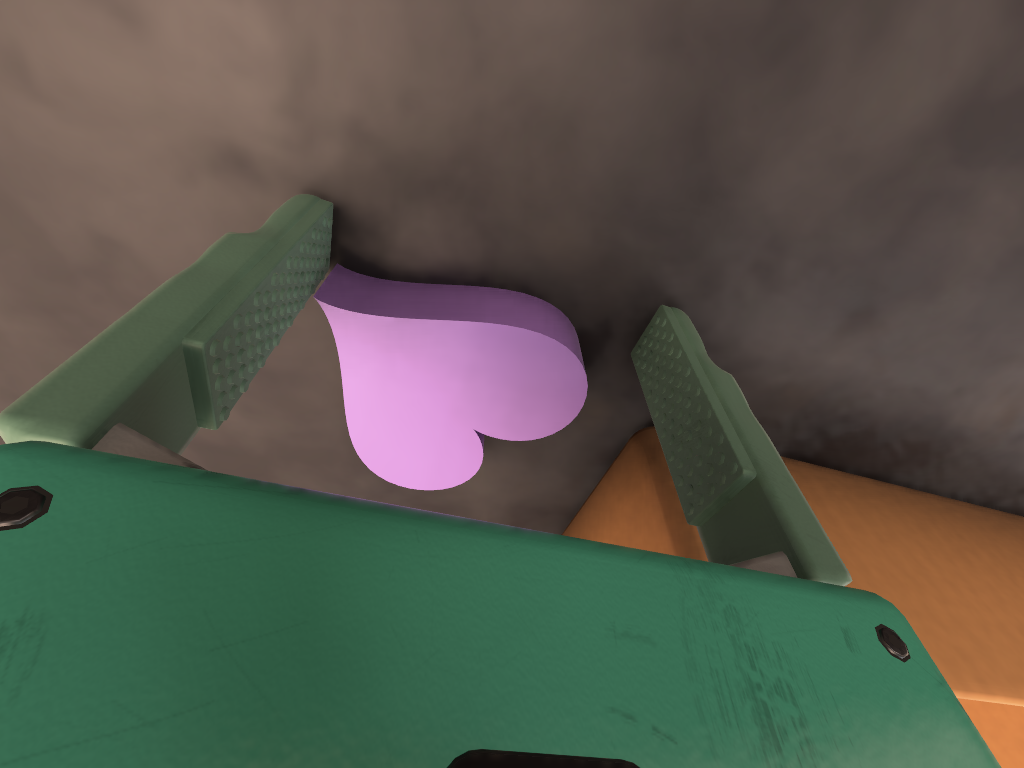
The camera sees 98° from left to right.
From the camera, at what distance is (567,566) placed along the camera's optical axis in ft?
0.161

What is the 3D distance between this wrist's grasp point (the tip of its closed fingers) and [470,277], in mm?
10

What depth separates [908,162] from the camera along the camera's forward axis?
0.397ft

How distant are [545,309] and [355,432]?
78 mm

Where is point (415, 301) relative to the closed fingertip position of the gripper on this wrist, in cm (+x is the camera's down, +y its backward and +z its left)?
(0.6, 1.0, 2.5)

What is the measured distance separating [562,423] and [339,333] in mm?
77

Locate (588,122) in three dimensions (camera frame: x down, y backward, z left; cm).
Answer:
(-6.8, -11.4, -2.0)

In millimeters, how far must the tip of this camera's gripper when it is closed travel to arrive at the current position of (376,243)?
40

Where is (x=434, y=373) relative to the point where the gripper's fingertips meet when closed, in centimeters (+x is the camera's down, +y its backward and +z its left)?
(2.8, 0.5, 2.0)

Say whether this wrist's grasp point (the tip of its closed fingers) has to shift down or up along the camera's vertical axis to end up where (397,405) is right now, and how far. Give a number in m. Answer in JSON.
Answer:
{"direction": "down", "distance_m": 0.038}

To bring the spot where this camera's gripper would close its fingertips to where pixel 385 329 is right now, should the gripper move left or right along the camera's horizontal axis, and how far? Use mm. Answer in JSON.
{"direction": "left", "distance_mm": 33}

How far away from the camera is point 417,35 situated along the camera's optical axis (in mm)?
103

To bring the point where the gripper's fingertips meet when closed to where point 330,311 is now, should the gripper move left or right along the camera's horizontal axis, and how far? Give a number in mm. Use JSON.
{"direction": "left", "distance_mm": 47}

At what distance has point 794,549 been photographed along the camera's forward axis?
82 mm

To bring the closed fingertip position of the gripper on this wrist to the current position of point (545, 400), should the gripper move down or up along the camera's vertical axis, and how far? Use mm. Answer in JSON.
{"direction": "down", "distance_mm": 37}

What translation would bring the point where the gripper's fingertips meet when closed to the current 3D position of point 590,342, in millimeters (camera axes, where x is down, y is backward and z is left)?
(16, -15, -32)

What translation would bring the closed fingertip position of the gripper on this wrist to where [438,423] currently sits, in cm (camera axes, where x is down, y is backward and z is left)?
(4.5, -0.9, 2.1)

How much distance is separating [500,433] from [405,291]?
0.188ft

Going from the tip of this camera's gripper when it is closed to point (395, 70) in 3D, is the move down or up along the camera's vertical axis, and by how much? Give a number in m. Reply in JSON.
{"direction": "up", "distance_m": 0.045}

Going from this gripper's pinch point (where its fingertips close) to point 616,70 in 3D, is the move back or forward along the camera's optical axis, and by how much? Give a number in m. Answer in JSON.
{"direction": "back", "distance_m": 0.035}
